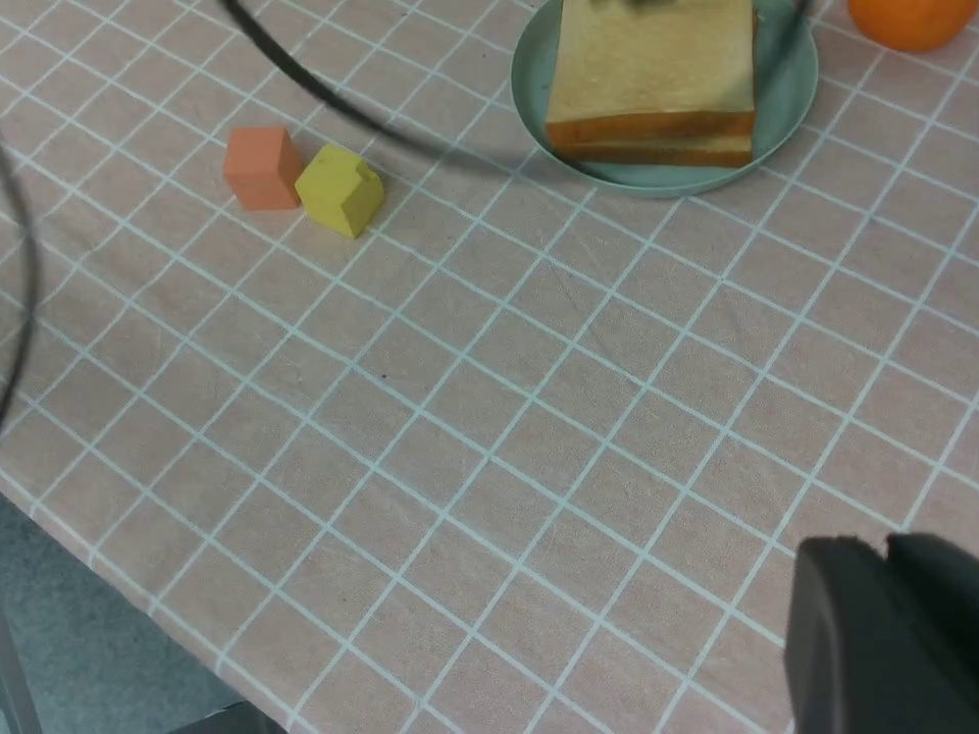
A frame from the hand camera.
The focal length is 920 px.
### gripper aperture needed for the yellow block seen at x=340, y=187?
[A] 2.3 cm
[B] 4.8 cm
B

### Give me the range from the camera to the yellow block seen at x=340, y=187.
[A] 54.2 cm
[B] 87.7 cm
A

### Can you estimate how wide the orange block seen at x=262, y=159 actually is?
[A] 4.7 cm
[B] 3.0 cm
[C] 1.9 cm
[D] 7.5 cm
A

